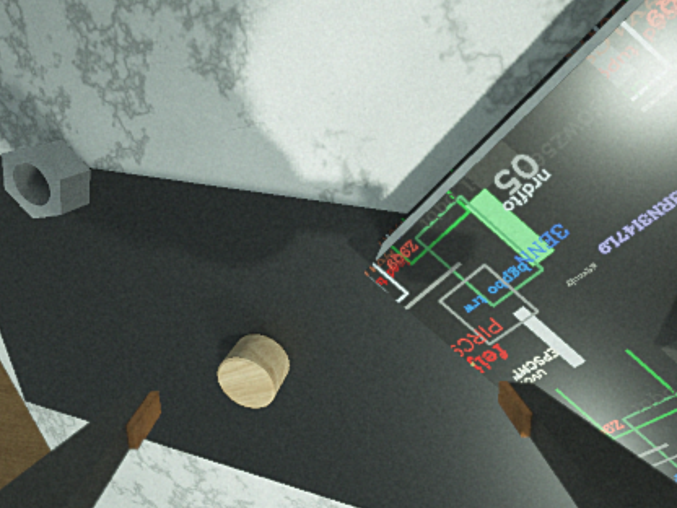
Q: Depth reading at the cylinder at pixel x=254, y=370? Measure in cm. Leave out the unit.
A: 23.7
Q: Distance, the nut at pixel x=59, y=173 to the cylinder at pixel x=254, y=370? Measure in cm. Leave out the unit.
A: 15.1
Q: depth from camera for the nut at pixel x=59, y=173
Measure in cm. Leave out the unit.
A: 22.2
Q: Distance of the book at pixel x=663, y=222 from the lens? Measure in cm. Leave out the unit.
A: 14.0
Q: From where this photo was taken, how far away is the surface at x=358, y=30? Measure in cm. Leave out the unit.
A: 16.9
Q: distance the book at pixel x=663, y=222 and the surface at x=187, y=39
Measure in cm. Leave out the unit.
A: 20.7
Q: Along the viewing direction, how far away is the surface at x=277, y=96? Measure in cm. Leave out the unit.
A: 19.1
